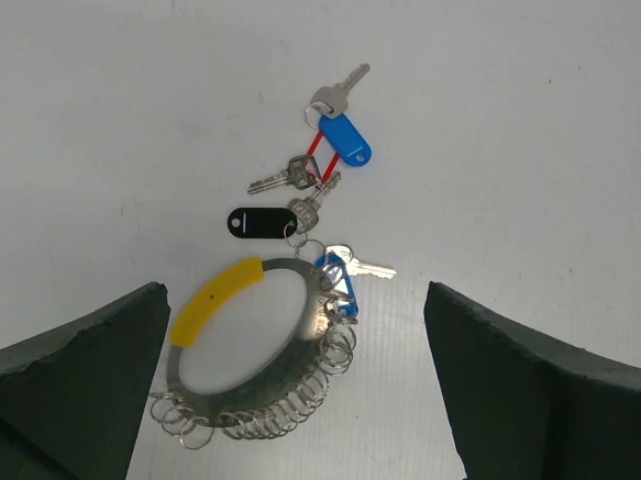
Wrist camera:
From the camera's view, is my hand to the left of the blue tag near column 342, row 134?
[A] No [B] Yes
[B]
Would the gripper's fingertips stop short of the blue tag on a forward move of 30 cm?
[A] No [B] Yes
[A]
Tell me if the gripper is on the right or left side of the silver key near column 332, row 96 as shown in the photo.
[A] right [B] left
[B]
